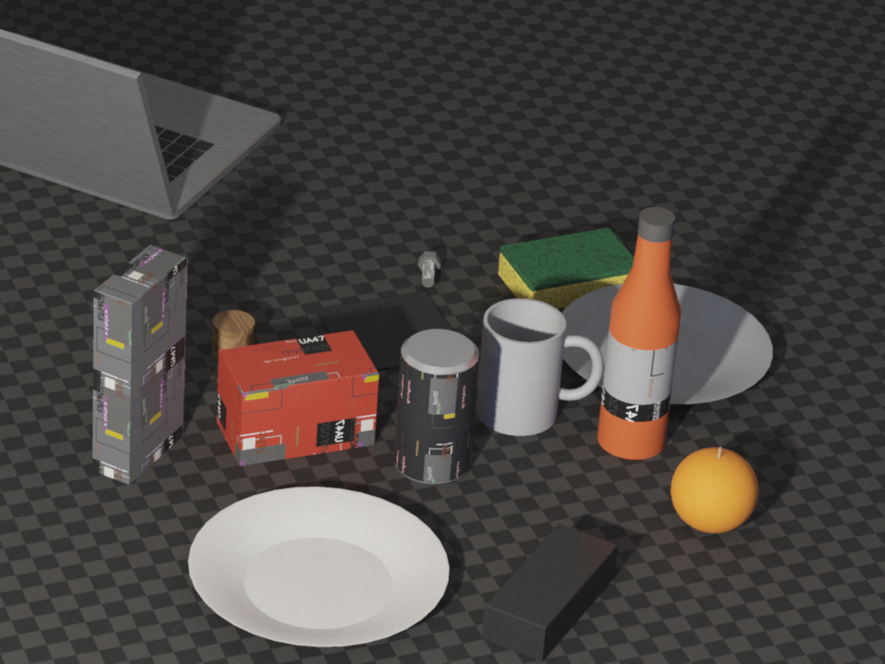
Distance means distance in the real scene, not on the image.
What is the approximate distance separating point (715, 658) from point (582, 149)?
2.641ft

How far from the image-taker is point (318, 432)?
2.88m

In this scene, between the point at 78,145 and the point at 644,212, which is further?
the point at 78,145

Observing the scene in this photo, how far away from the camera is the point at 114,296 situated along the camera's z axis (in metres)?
2.75

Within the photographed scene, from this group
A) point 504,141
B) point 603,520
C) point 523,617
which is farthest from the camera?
point 504,141

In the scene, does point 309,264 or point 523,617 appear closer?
point 523,617

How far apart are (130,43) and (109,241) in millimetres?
388

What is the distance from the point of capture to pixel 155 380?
2.82 metres

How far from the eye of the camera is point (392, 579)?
2749mm

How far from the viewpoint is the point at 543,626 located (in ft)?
8.73

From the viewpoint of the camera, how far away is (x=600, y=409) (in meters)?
2.93

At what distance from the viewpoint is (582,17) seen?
359.6 cm

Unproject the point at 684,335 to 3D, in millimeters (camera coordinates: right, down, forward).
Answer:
(223, 3, 3082)

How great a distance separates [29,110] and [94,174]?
0.296 feet

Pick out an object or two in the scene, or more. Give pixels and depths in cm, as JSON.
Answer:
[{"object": "bolt", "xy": [428, 267], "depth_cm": 313.1}, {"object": "box", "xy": [296, 398], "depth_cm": 285.4}]

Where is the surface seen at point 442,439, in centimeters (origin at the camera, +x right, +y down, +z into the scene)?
(0.0, 9.1, 283.9)

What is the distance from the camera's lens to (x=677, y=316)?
9.372 feet

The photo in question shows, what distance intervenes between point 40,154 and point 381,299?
1.230ft
